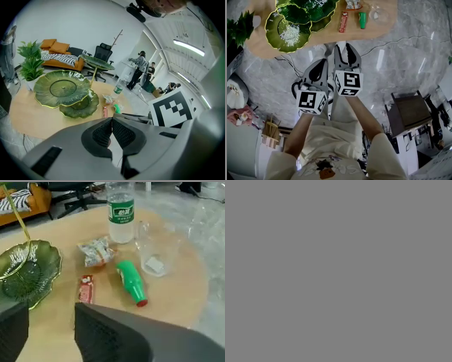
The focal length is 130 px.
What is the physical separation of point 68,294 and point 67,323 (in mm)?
64

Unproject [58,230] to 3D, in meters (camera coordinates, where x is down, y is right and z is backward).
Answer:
(-0.149, -0.191, -0.432)

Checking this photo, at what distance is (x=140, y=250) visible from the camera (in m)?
0.350

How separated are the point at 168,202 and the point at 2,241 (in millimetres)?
1657

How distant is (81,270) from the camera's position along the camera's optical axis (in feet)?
1.038

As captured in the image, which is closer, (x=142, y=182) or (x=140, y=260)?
(x=140, y=260)

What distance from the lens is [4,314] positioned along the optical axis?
0.202 ft

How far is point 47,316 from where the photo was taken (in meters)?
0.242

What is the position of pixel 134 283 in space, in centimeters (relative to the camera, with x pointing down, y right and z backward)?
(2.0, 4.0, -26.1)

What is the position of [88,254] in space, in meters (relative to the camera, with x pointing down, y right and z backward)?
(-0.038, -0.054, -0.298)

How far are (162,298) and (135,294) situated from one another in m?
0.059

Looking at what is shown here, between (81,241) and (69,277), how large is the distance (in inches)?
5.16

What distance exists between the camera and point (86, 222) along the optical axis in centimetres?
45.5

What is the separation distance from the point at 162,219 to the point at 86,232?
0.829ft

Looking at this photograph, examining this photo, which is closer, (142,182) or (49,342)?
(49,342)

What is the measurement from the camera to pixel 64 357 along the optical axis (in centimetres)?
20.2

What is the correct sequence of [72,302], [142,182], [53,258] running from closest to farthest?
[72,302], [53,258], [142,182]

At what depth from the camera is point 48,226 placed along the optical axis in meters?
0.459

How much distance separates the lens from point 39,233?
0.433m

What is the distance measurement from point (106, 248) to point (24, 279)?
0.221 m

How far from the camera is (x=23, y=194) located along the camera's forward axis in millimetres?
1119

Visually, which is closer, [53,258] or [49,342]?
[49,342]

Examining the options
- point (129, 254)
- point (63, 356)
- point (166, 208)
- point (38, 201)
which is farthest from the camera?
point (166, 208)
